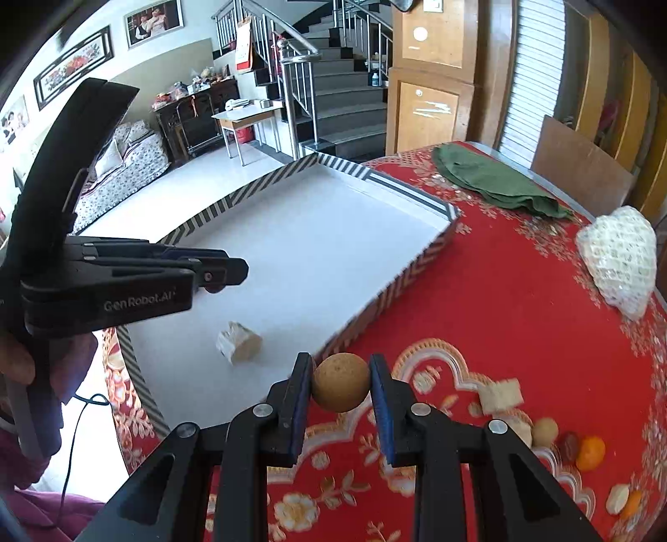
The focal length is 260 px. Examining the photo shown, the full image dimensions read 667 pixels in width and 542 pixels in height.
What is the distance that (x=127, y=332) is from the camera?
193 mm

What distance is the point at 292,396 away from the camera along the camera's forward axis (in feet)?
0.291

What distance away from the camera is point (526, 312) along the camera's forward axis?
204mm

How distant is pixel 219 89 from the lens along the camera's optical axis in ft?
6.533

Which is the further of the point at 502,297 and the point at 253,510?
the point at 502,297

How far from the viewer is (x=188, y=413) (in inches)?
6.33

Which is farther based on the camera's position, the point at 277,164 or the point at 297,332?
the point at 277,164

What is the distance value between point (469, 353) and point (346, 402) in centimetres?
13.4

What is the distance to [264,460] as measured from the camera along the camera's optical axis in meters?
0.065

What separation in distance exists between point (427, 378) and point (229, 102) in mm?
2858

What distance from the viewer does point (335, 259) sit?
0.247 m

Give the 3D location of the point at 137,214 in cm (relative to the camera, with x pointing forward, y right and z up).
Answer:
(182.6, -188.8, 77.7)

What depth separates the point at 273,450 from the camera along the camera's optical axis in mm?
66

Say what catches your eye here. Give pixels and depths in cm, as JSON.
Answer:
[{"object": "pale fruit chunk", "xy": [239, 342], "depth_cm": 17.0}, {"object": "round tan fruit", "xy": [341, 388], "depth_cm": 10.3}]

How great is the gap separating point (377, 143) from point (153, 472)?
253.8 centimetres

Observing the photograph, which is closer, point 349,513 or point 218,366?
point 349,513

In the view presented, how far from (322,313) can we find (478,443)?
0.163 metres

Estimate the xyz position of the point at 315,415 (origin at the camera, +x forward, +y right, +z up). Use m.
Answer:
(0.167, -0.014, -0.083)
